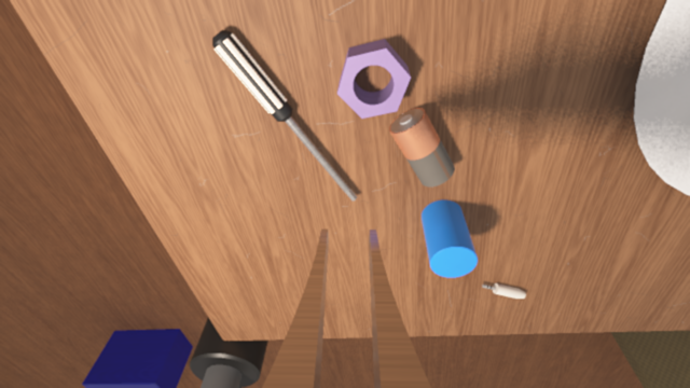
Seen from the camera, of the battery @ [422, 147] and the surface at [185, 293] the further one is the surface at [185, 293].
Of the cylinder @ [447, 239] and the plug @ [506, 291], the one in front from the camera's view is the cylinder.
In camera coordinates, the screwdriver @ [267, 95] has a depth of 22.3 centimetres.
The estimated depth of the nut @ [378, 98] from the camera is 22.2 centimetres.
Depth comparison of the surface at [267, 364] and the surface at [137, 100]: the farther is the surface at [267, 364].
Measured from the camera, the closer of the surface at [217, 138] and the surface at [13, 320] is the surface at [217, 138].
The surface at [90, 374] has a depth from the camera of 163.8 centimetres.
